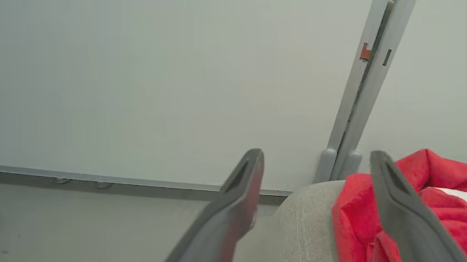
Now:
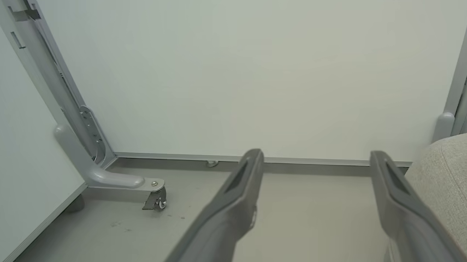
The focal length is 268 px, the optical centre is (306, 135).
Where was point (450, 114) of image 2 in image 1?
[333, 150]
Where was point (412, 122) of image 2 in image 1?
[296, 154]
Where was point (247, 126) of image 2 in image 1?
[107, 142]
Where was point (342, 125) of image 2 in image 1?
[224, 151]
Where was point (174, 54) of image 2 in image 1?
[9, 44]
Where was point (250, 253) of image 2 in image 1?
out of view
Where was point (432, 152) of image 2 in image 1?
[293, 201]
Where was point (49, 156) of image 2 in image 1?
out of view
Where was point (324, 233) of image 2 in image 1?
out of view
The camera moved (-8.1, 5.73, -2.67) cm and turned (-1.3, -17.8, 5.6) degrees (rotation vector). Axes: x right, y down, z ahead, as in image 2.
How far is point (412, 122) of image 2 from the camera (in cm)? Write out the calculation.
Same point in image 1: (296, 154)
Lens distortion: small
With the camera's turn undone = (296, 154) rotated by (1.3, 17.8, -5.6) degrees = (383, 145)
Shift in x = 383 − 412 = -29 px
Pixels from centre = 383 − 306 = 77 px
Depth = (focal length × move right − pixels from centre × move ahead) ÷ shift = (268 × (-8.1) − 77 × (-2.67)) ÷ (-29) = (-2170.8 − (-205.59)) ÷ (-29) = -1965.21 ÷ (-29) = 67.8 cm
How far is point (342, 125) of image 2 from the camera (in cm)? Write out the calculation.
Same point in image 1: (224, 151)
Lens distortion: small
With the camera's turn undone = (224, 151) rotated by (1.3, 17.8, -5.6) degrees = (311, 148)
Shift in x = 311 − 342 = -31 px
Pixels from centre = 311 − 306 = 5 px
Depth = (focal length × move right − pixels from centre × move ahead) ÷ shift = (268 × (-8.1) − 5 × (-2.67)) ÷ (-31) = (-2170.8 − (-13.35)) ÷ (-31) = -2157.45 ÷ (-31) = 69.6 cm
